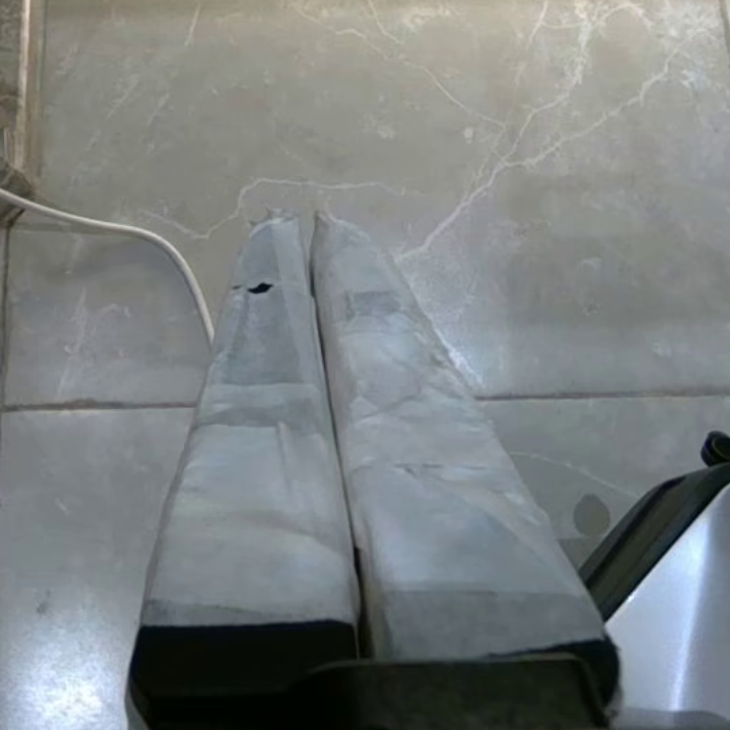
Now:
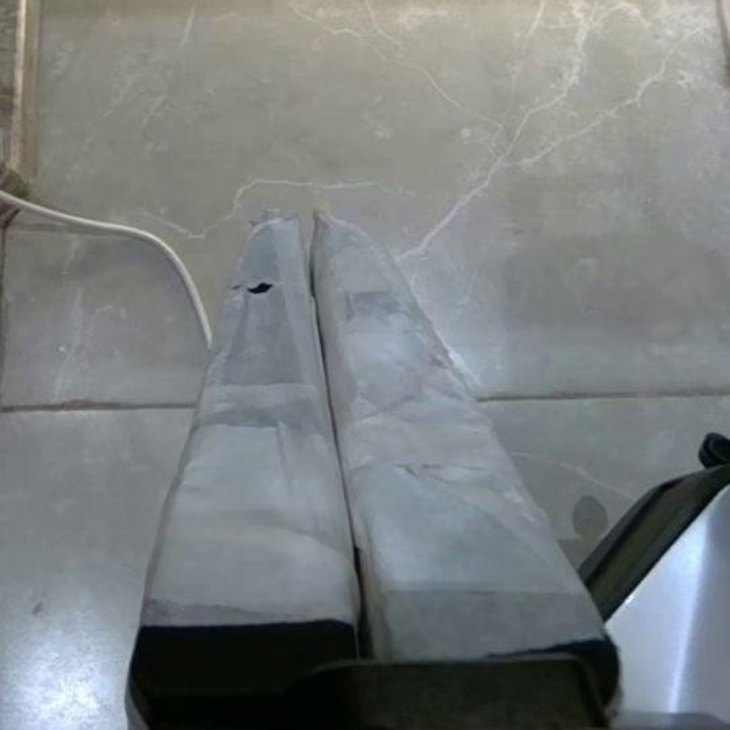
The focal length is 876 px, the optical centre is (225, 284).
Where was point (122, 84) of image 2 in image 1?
[126, 84]
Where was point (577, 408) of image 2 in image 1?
[580, 407]
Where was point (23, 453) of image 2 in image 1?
[27, 452]
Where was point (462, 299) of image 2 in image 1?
[465, 299]
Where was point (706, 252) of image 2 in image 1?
[709, 252]
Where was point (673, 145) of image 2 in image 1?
[677, 145]
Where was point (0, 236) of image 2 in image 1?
[4, 235]
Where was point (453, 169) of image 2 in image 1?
[456, 169]
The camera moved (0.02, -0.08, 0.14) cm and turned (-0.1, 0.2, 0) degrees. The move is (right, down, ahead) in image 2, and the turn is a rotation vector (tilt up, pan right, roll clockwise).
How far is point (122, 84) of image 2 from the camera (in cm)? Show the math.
Same point in image 1: (126, 84)
Lens distortion: small
Corrected for the turn = (126, 84) rotated by (0.1, -0.2, 0) degrees = (123, 82)
Disparity in y = 82 − 84 = -2 px, too small to triangulate
Depth by eye ≈ 70.0 cm
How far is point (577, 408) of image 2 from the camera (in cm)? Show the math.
Same point in image 1: (580, 407)
Lens distortion: small
Corrected for the turn = (580, 407) rotated by (0.1, -0.2, 0) degrees = (576, 405)
Disparity in y = 405 − 408 = -3 px, too small to triangulate
Depth by eye ≈ 63.5 cm
